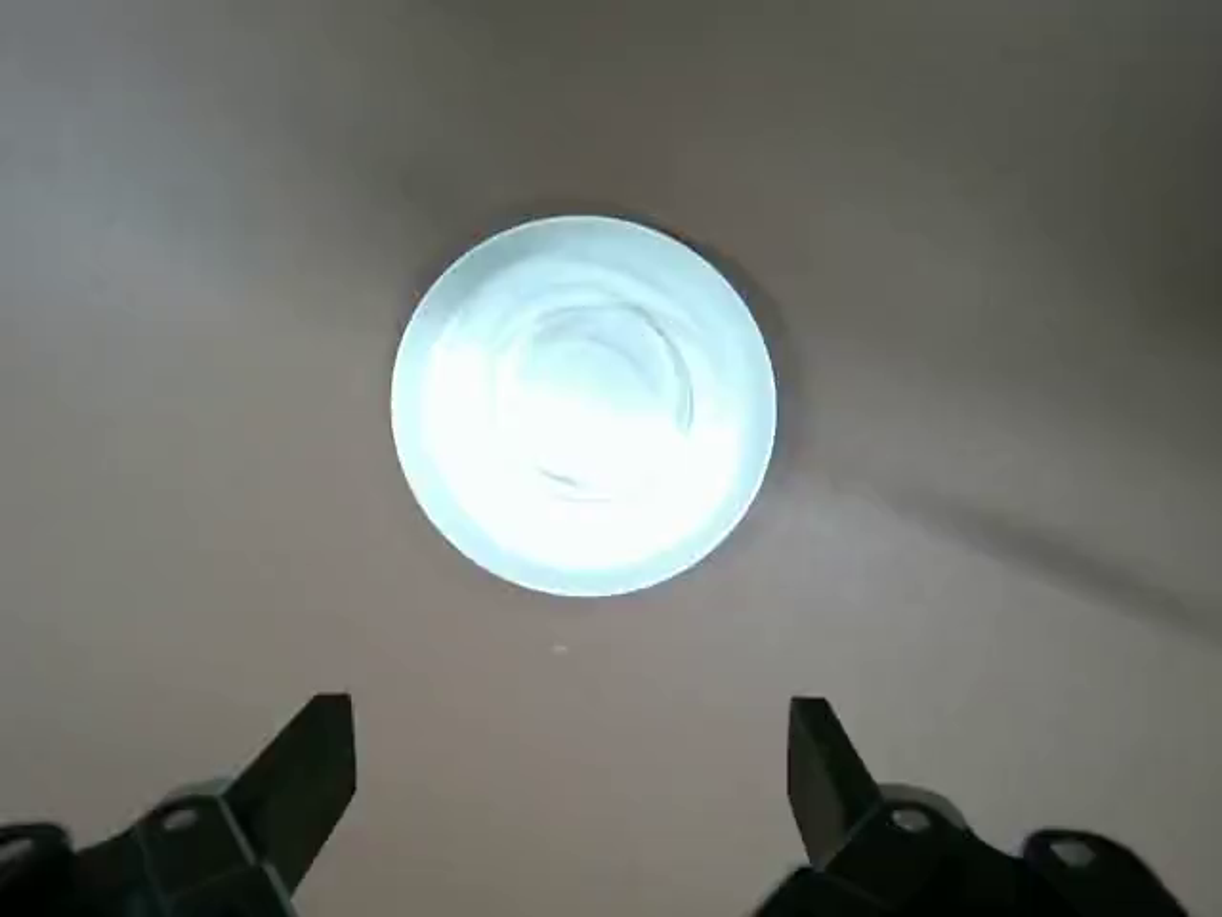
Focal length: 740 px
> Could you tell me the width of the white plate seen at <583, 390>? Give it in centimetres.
Around 18.7 centimetres across.
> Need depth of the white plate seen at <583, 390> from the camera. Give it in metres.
It's 0.368 metres away.
